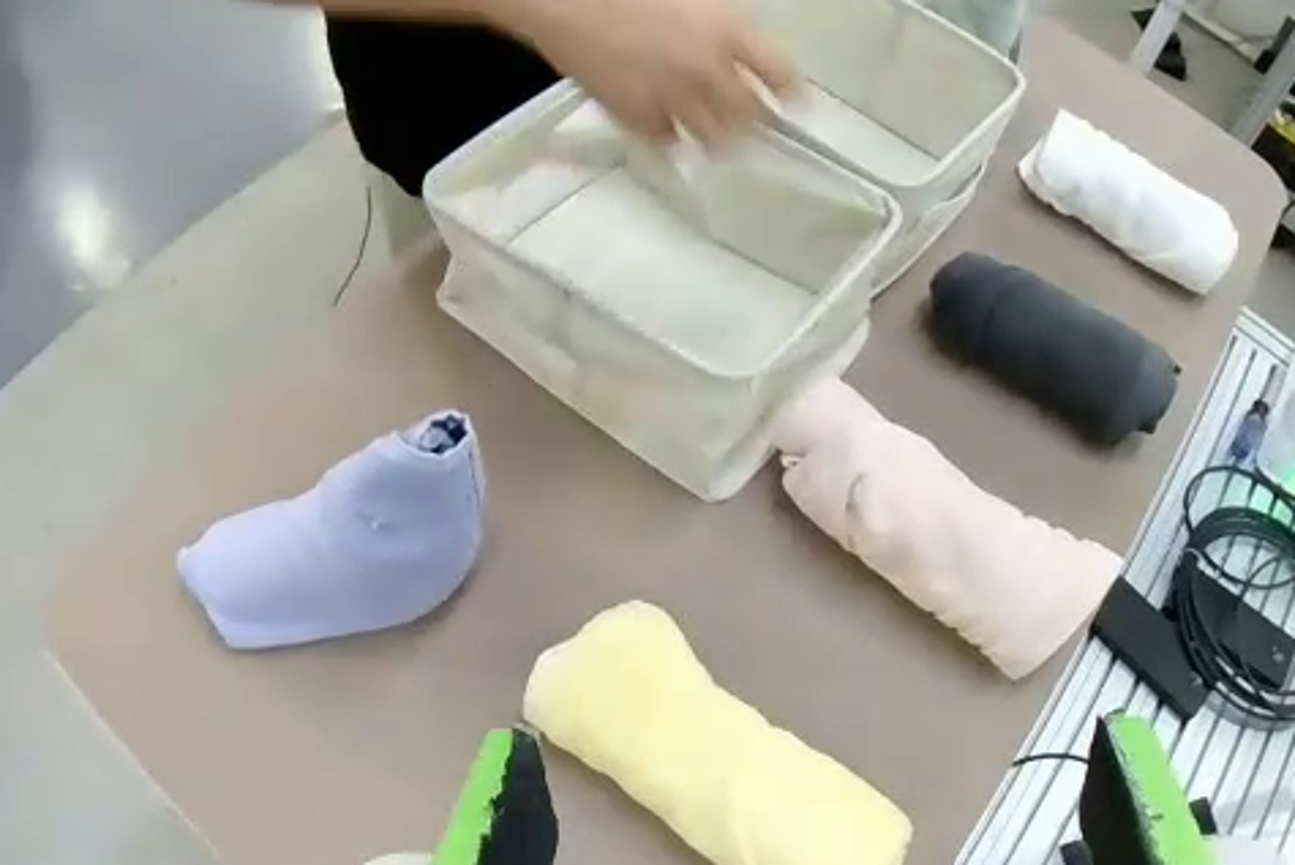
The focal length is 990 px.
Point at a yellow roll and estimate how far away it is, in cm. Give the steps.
Location: (715, 762)
Endpoints: (668, 829), (762, 715)
Size in pixels = √((762 − 668)² + (829 − 715)²) = 148 px
True size ≈ 8.5 cm
Depth = focal length × true size / size in pixels = 990 × 8.5 / 148 = 56.9 cm
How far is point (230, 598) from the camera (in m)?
0.53
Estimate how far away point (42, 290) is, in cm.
159.2
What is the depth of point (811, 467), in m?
0.64
